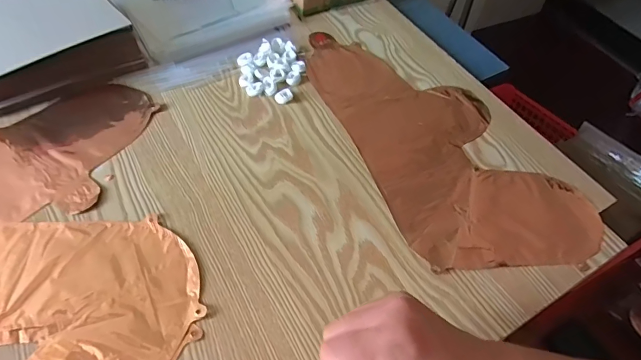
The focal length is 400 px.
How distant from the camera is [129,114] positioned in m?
0.495

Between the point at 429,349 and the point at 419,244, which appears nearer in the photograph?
the point at 429,349

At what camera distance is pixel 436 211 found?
1.439 feet

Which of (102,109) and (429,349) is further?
(102,109)

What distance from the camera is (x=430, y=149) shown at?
0.489 meters

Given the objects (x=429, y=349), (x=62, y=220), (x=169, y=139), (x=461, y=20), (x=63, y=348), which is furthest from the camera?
(x=461, y=20)

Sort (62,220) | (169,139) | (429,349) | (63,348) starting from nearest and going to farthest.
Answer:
(429,349) < (63,348) < (62,220) < (169,139)

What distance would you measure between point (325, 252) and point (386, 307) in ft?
0.572

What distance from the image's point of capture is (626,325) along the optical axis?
2.263 ft

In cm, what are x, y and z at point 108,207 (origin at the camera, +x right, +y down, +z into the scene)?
(-22.4, 2.9, 41.8)

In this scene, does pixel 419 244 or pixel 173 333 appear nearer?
pixel 173 333

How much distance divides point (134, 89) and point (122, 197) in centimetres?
16.8

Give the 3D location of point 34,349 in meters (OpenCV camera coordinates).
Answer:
(-0.241, 0.143, 0.333)

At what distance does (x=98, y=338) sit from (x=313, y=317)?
186 millimetres

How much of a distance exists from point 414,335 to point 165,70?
47.7 centimetres

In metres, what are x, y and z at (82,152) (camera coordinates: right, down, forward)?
(-0.275, -0.032, 0.458)

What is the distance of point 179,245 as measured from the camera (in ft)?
1.297

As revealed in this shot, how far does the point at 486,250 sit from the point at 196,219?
0.996ft

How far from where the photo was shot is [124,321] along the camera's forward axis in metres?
0.353

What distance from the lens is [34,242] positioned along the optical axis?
0.389 meters

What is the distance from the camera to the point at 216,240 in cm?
40.3

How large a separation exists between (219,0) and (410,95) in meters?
0.350

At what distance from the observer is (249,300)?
369mm
